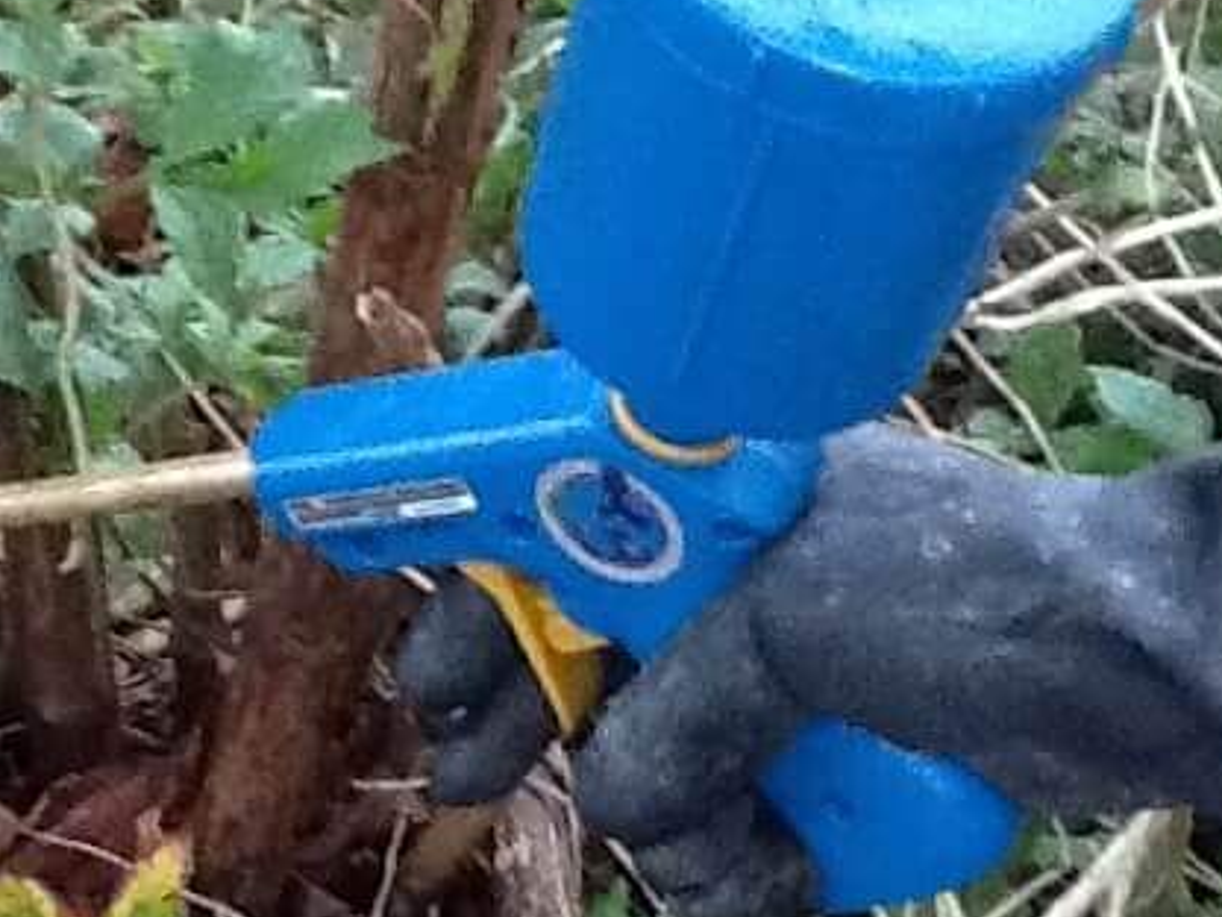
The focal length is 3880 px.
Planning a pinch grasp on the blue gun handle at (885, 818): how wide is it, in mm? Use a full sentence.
The width across the blue gun handle at (885, 818) works out to 37 millimetres.
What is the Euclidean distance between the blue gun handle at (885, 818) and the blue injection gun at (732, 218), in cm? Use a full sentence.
The segment joining the blue gun handle at (885, 818) and the blue injection gun at (732, 218) has a length of 18.2 centimetres.
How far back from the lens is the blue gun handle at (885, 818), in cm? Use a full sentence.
The blue gun handle at (885, 818) is at a depth of 85.4 centimetres.
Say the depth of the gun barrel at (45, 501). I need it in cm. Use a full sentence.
From the viewpoint of this photo, the gun barrel at (45, 501) is 87.0 centimetres away.
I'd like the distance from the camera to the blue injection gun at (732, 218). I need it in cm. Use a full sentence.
The distance between the lens and the blue injection gun at (732, 218) is 72.1 centimetres.
